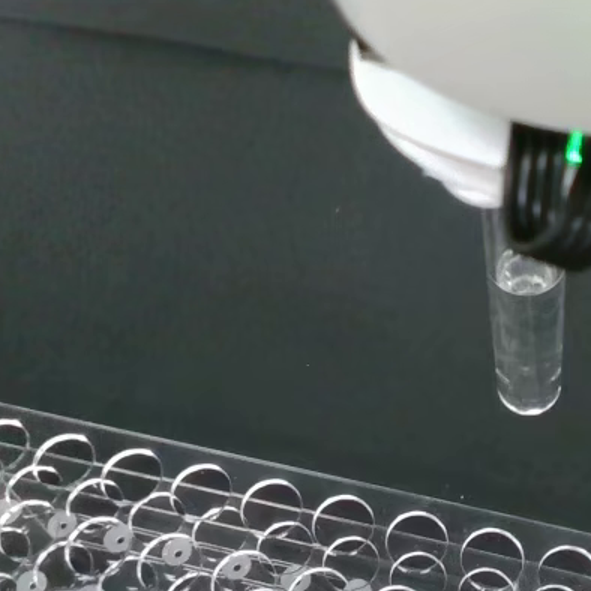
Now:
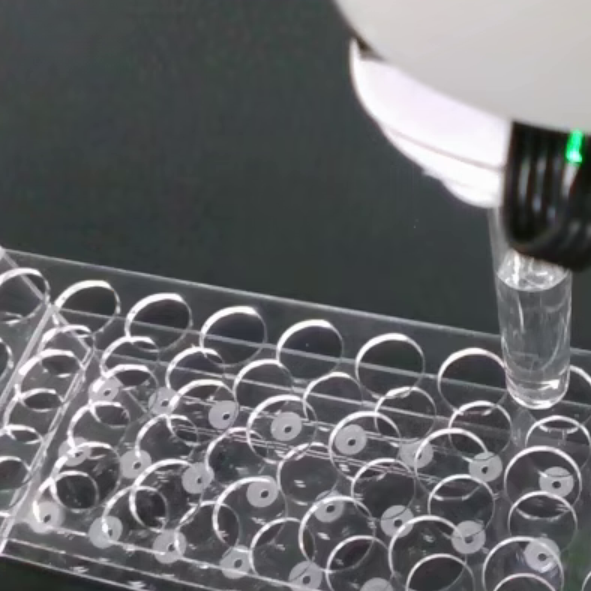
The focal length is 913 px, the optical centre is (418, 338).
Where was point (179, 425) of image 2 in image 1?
[76, 553]
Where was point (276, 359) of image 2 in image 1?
[172, 492]
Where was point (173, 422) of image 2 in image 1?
[70, 550]
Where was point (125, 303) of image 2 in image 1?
[34, 441]
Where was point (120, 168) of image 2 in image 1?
[39, 303]
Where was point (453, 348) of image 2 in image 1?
[328, 494]
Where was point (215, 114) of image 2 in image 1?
[132, 258]
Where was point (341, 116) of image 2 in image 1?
[247, 266]
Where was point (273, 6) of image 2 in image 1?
[192, 163]
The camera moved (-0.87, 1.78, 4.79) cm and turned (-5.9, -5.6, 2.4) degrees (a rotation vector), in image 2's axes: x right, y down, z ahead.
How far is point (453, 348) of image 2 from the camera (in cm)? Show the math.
Same point in image 1: (328, 494)
Lens distortion: small
Corrected for the turn = (328, 494) rotated by (5.9, 5.6, -2.4) degrees = (423, 400)
Parallax in y = 400 - 348 = 52 px
Pixels from centre = 400 - 338 = 62 px
Depth = (focal length * move down - pixels from centre * move ahead) / parallax = (913 * 1.78 - 62 * 4.79) / 52 = (1625.14 - 296.98) / 52 = 1328.16 / 52 = 25.5 cm
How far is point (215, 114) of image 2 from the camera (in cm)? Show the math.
Same point in image 1: (132, 258)
Lens distortion: small
Corrected for the turn = (132, 258) rotated by (5.9, 5.6, -2.4) degrees = (219, 175)
Parallax in y = 175 - 114 = 61 px
Pixels from centre = 175 - 338 = -163 px
Depth = (focal length * move down - pixels from centre * move ahead) / parallax = (913 * 1.78 - (-163) * 4.79) / 61 = (1625.14 - (-780.77)) / 61 = 2405.91 / 61 = 39.4 cm
